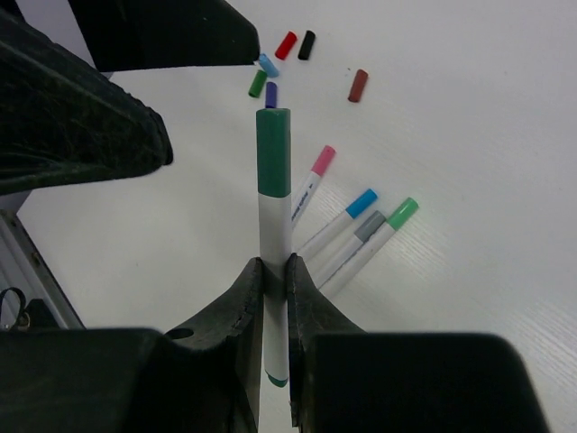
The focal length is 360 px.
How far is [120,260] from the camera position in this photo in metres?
0.434

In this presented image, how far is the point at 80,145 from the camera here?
0.071 meters

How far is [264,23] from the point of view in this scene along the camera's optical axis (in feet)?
1.395

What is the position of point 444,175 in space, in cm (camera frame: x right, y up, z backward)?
(13.4, 3.8, -30.8)

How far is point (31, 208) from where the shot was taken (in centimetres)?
52.8

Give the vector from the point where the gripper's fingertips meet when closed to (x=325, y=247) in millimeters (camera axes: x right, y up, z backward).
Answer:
(38, -8, -186)

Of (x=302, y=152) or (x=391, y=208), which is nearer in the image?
(x=391, y=208)

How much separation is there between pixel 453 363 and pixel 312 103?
369 millimetres

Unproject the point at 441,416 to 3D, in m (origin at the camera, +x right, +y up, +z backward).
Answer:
(0.013, -0.016, -0.029)

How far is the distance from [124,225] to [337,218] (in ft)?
0.903

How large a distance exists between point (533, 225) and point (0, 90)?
322 millimetres

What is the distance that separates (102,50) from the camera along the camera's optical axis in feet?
0.491

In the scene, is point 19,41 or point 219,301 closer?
point 19,41

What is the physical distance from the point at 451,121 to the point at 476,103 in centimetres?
2.5

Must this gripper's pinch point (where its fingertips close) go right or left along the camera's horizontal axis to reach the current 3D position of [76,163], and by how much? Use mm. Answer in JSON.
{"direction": "left", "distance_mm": 39}

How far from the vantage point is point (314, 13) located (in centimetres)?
39.9

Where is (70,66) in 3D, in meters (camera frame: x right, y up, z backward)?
(-0.041, 0.029, -0.066)

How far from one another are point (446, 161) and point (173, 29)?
251 mm

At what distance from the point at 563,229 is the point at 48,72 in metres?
0.324

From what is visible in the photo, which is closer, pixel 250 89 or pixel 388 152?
pixel 388 152

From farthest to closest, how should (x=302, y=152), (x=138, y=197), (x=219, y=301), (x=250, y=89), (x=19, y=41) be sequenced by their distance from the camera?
(x=138, y=197), (x=250, y=89), (x=302, y=152), (x=219, y=301), (x=19, y=41)

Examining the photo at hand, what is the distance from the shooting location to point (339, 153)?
35.2 centimetres

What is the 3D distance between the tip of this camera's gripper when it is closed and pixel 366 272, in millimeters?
184

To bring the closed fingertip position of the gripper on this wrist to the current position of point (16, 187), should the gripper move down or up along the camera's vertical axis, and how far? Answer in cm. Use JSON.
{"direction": "up", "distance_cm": 2.6}

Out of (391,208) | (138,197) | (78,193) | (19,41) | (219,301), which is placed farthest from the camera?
(78,193)

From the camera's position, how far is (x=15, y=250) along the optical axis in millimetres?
515

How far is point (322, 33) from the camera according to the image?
390 millimetres
